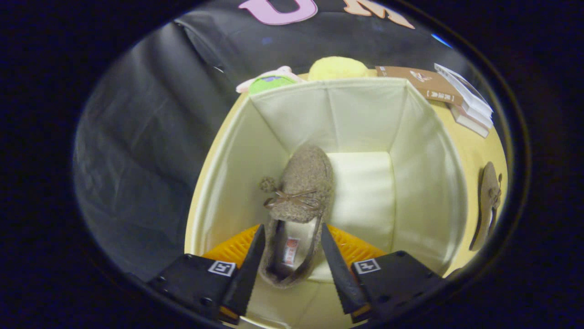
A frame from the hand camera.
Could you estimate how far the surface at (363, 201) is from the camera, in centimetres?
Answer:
Approximately 22.3 cm.
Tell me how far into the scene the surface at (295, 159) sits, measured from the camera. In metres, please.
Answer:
Approximately 0.227 m.
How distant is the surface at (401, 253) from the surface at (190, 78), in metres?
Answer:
Approximately 0.893 m.
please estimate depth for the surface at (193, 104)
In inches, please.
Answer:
Approximately 21.3 in.
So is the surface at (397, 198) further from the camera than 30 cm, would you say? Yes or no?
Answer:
No.
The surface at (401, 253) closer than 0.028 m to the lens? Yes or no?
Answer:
No.
